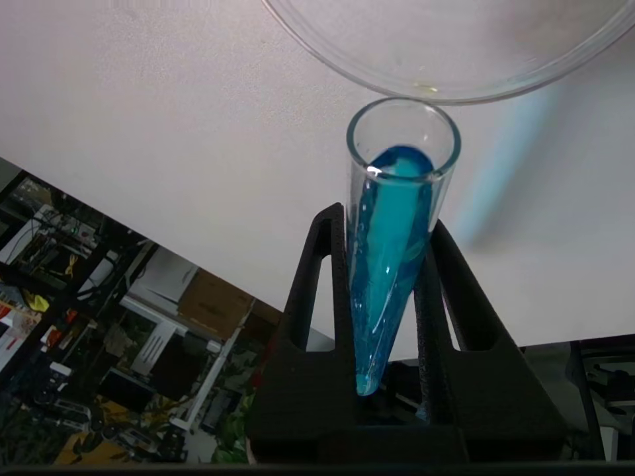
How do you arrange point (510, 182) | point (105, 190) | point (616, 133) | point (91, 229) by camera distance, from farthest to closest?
point (91, 229), point (105, 190), point (510, 182), point (616, 133)

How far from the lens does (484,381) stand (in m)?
0.073

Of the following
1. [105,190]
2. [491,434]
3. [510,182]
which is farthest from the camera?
[105,190]

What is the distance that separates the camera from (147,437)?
2571 mm

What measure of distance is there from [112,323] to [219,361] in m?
0.699

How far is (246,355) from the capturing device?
3.774m

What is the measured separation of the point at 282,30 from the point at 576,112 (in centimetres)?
10.8

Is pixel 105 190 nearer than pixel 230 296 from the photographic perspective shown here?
Yes

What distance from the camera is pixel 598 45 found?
8.1 cm

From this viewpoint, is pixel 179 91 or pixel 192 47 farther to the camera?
pixel 179 91

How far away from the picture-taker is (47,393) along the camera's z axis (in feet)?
7.314

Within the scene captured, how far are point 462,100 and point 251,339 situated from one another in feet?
12.535

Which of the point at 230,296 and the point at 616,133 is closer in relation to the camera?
the point at 616,133

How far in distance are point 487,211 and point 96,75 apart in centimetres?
22.1

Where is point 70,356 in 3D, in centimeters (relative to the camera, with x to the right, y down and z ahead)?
(-129.1, 61.8, 230.3)

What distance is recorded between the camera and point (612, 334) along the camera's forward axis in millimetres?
238

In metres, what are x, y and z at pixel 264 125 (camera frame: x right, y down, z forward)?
(-0.026, -0.056, 0.213)

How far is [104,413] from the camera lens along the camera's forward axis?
250.2 cm

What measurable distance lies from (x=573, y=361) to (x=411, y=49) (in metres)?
0.281

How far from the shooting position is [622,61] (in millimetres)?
116

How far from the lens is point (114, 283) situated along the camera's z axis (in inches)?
78.71

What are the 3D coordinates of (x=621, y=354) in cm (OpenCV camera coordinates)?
(19.2, 7.3, 25.7)

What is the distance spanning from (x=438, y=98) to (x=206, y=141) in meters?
0.174
